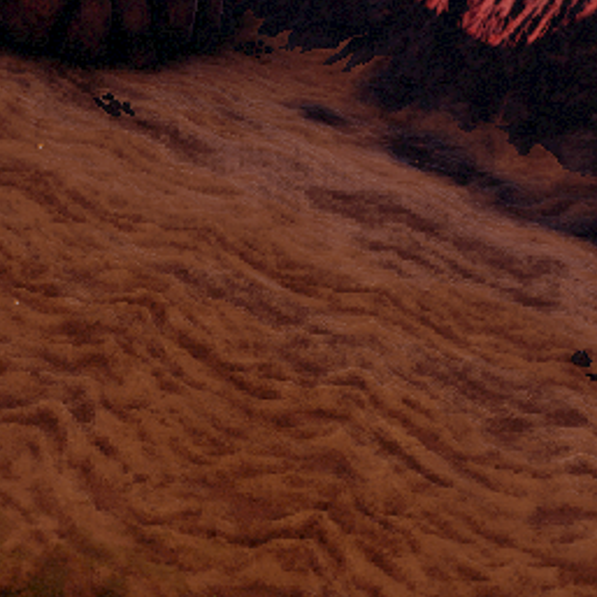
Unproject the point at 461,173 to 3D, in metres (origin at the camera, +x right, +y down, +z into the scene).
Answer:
(1.72, -1.33, 9.32)

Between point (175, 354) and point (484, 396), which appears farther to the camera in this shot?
point (484, 396)

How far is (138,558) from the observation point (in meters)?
2.91

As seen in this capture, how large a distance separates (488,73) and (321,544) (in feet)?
29.5

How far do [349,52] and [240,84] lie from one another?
2.42 metres

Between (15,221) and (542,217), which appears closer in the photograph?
(15,221)

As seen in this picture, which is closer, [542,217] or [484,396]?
[484,396]

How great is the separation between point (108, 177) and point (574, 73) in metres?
6.85

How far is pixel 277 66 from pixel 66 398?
8.57 metres

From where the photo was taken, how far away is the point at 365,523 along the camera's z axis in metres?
3.58

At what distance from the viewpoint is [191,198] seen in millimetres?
6450

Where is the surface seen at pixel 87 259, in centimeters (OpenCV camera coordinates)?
(-145, -26, 496)

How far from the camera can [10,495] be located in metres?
2.98

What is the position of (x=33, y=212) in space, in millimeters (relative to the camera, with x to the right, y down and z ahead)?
(-1942, -617, 5295)

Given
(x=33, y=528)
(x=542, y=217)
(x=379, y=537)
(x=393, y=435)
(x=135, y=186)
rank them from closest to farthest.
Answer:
(x=33, y=528), (x=379, y=537), (x=393, y=435), (x=135, y=186), (x=542, y=217)

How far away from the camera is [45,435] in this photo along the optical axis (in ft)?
11.0

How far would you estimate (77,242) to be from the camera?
16.8 ft

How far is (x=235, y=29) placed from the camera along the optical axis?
40.1 feet

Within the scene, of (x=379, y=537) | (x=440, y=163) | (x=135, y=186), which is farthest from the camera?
(x=440, y=163)

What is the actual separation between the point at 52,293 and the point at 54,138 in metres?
2.77

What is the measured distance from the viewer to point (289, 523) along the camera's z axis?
3.39 metres

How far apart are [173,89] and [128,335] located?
5438 mm

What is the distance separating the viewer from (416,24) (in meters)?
11.9
